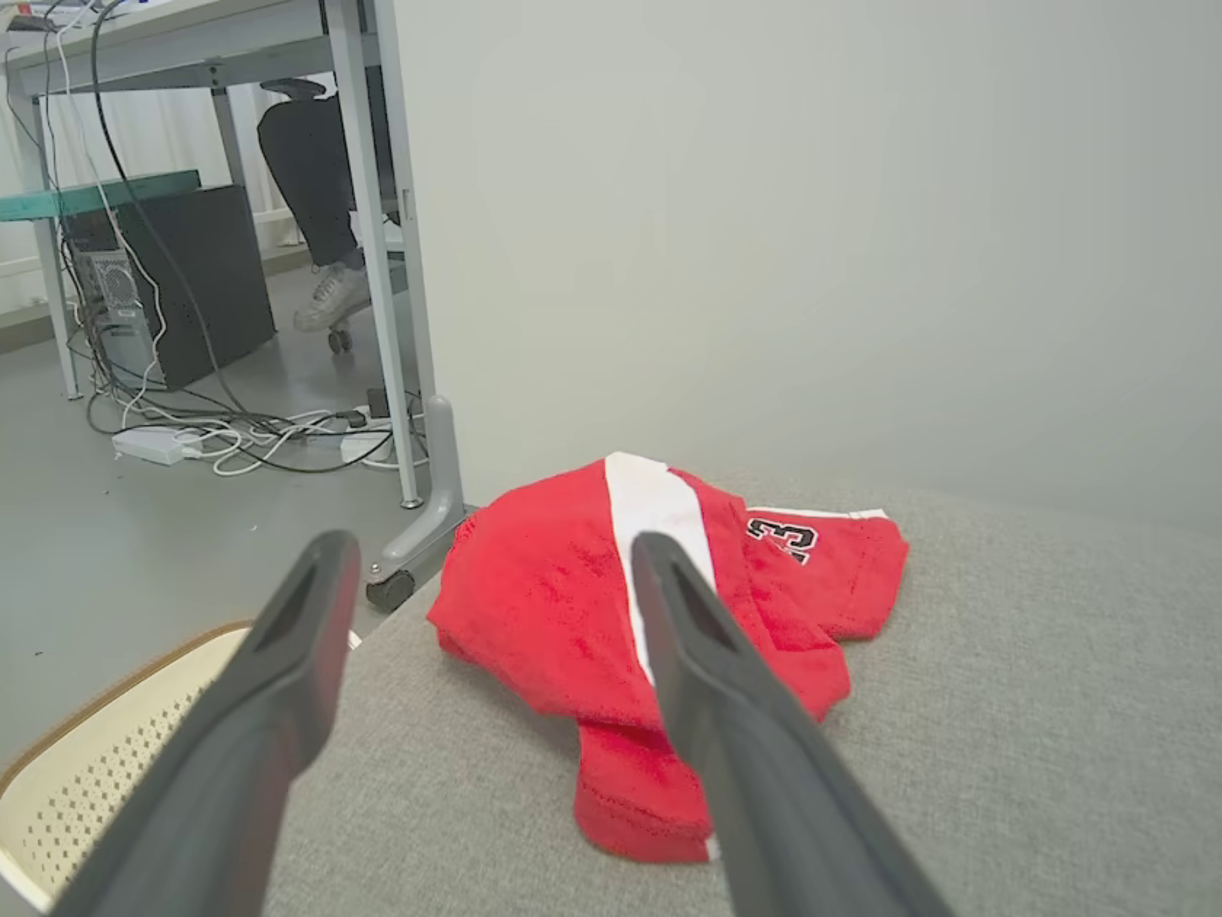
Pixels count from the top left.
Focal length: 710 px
The real-world distance between the red garment at (x=537, y=616) and the computer tower at (x=201, y=220) is approximately 72.0 inches.
Edge to edge, the computer tower at (x=201, y=220) spans 17.8 inches.
Looking through the camera, the computer tower at (x=201, y=220) is about 68.7 inches away.
The red garment at (x=537, y=616) appears at a camera distance of 11.1 inches.
